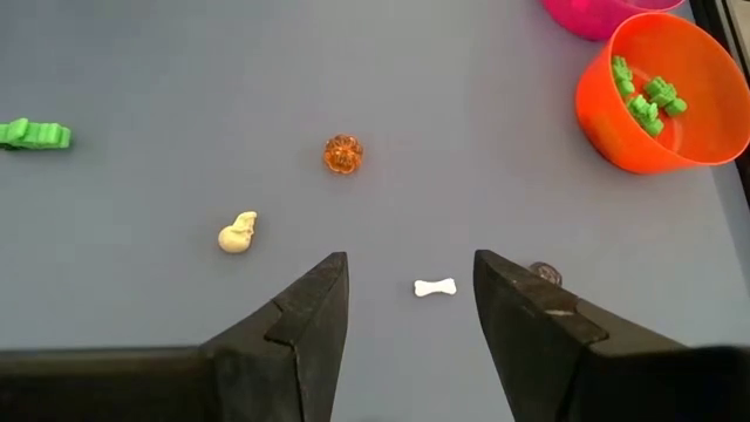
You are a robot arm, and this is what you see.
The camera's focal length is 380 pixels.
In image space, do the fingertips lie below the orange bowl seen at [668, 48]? Yep
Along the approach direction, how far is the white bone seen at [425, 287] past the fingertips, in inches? 3.7 in
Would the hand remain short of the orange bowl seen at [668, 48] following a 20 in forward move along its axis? Nope
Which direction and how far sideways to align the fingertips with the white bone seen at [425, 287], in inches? Right: 0.8 in
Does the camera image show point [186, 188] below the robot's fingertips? Nope
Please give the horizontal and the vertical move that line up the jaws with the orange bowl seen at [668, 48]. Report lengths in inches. Right: 8.5 in, up: 2.7 in
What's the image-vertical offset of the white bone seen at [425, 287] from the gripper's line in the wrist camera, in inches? Down: 2.6 in
